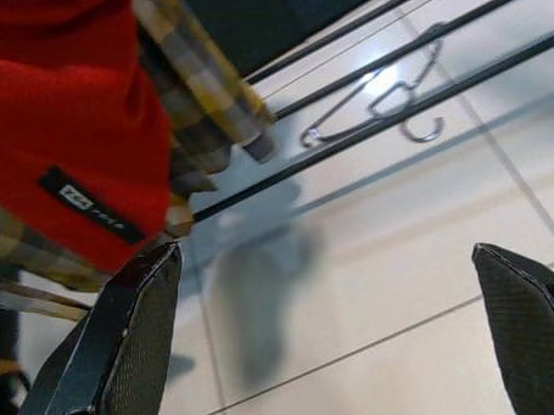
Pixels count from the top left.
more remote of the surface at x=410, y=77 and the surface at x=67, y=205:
the surface at x=410, y=77
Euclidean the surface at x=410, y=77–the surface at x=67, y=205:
65 cm
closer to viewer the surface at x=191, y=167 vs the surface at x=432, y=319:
the surface at x=432, y=319
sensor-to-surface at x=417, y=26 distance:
96 cm
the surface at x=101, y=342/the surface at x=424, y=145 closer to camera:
the surface at x=101, y=342
